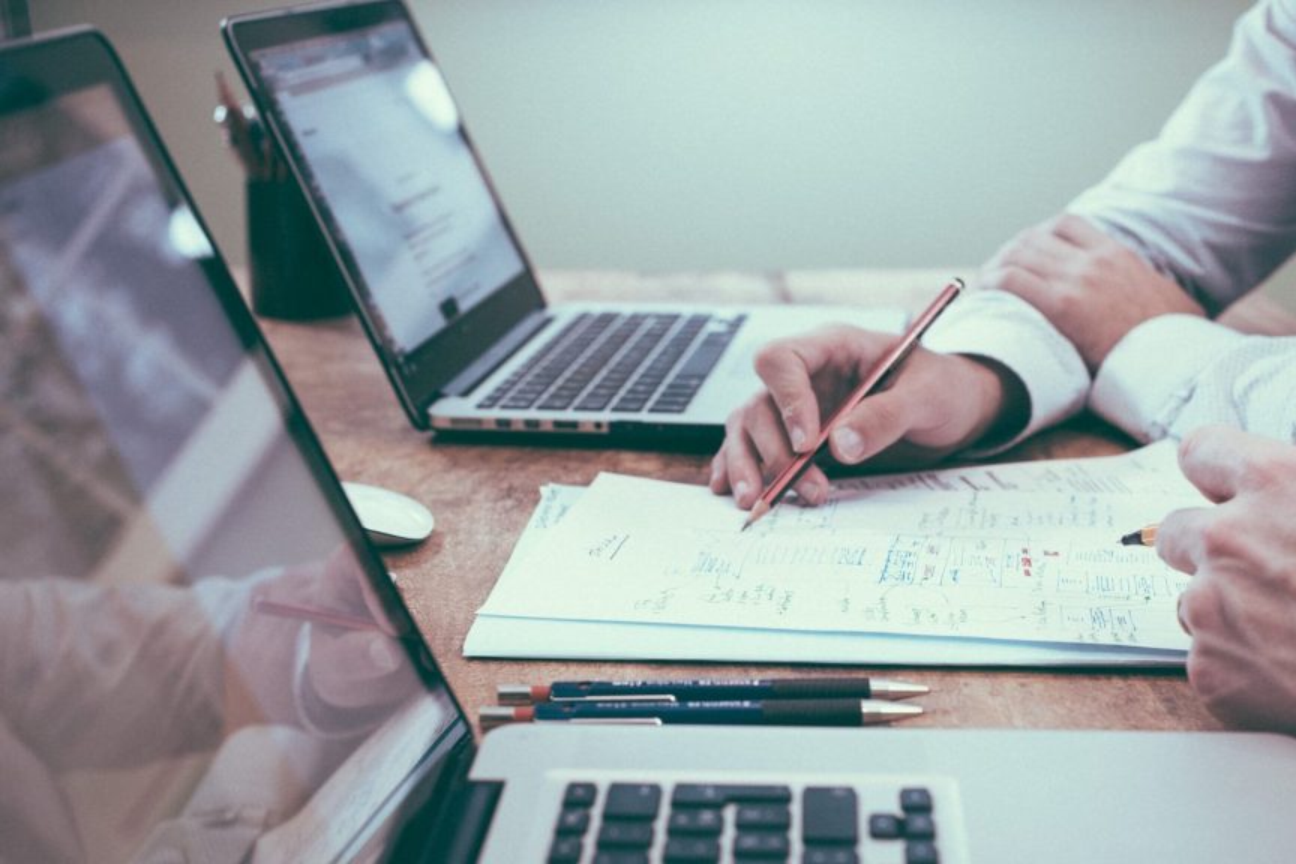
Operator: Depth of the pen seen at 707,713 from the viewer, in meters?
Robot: 0.507 m
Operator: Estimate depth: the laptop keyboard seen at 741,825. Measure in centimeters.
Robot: 44.2 cm
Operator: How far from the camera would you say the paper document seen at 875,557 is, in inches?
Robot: 24.1 in
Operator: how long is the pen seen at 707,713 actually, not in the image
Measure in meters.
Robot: 0.142 m
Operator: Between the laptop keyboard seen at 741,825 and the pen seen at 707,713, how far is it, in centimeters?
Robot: 6.9 cm
